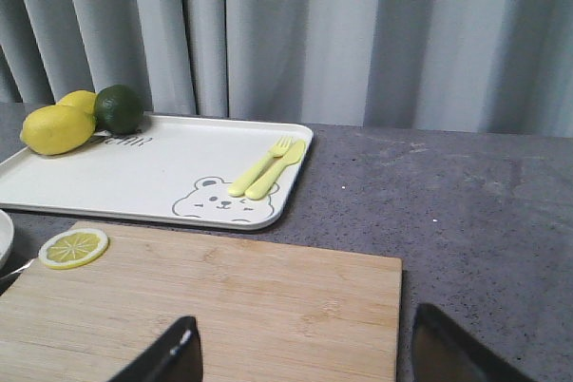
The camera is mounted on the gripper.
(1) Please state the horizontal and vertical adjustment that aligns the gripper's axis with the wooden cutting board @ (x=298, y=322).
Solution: Left by 0.006m, down by 0.129m.
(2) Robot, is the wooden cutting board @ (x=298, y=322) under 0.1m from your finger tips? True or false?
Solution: False.
